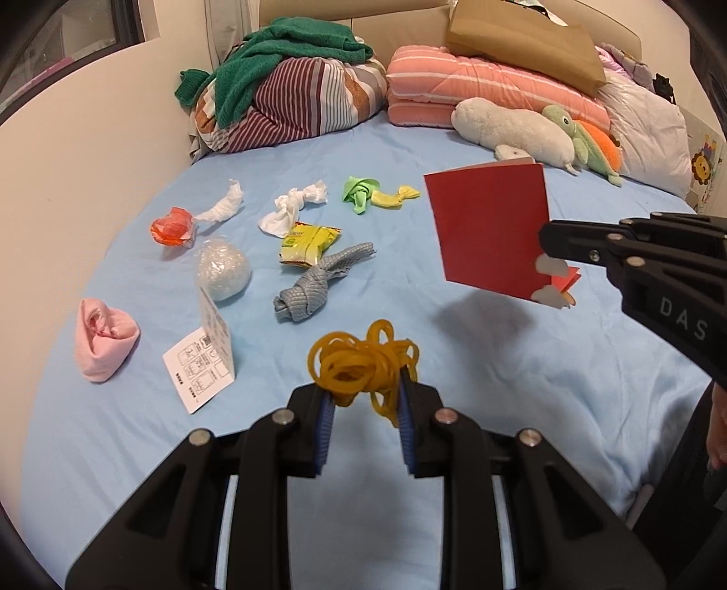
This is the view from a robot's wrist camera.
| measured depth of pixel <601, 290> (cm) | 25.0 |
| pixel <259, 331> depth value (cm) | 27.1 |
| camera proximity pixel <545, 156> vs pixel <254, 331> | pixel <254, 331> |
